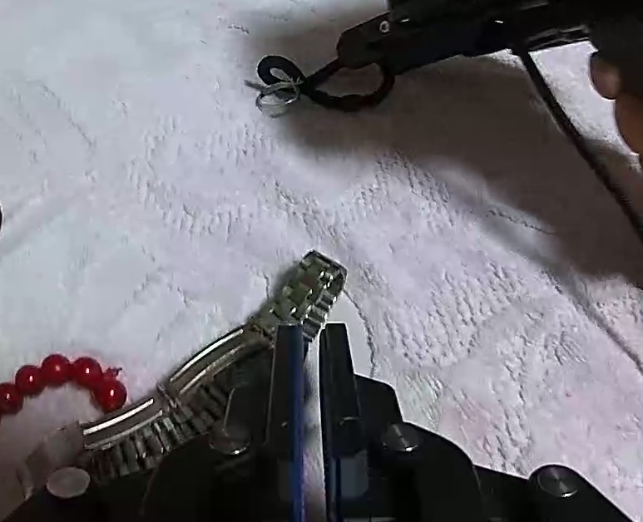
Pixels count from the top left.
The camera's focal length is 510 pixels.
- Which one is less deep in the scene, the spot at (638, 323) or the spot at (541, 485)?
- the spot at (541, 485)
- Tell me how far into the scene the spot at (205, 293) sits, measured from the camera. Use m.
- 0.158 m
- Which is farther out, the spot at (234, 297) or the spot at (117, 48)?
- the spot at (117, 48)
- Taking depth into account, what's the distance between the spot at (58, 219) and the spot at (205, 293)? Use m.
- 0.066 m
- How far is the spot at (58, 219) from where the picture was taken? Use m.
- 0.170 m
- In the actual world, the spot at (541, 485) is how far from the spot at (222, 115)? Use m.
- 0.186 m
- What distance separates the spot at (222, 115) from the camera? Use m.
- 0.209 m
